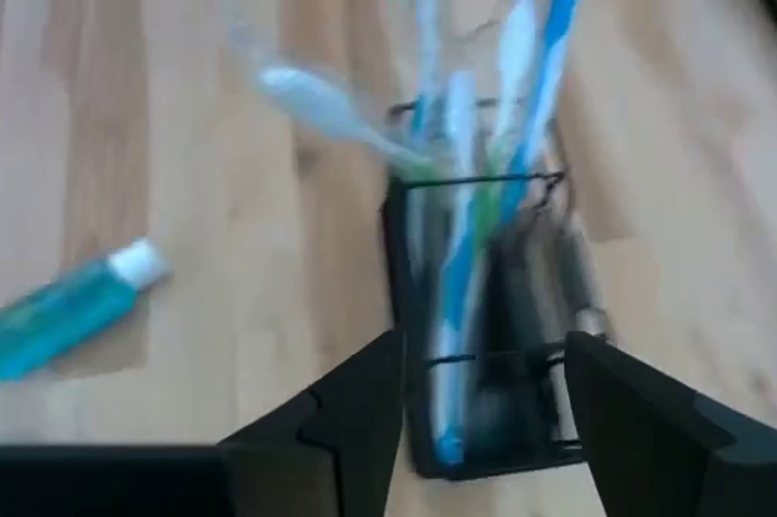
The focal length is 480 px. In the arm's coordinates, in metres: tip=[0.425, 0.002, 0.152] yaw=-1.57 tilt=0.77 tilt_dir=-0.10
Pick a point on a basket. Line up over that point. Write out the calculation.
Basket: at (477, 341)
Where the gripper would land: (436, 411)
Gap right in the image: about 0.017 m
Gap up in the image: about 0.029 m
Image right, in the arm's axes = (cos(yaw), sin(yaw)) = (cos(-1.57), sin(-1.57)) = (0.001, -1.000)
Image up, in the arm's axes = (-sin(yaw), cos(yaw)) = (1.000, 0.001)
Move = gap right * image right + gap up * image up = 0.017 * (0.001, -1.000) + 0.029 * (1.000, 0.001) = (0.029, -0.017) m
New position = tip + move = (0.425, 0.002) + (0.029, -0.017) = (0.454, -0.015) m
Distance to move = sqrt(0.029^2 + (-0.017)^2) = 0.034 m
Lined up before the move (within 0.02 m)? 0.034 >= 0.02, so no
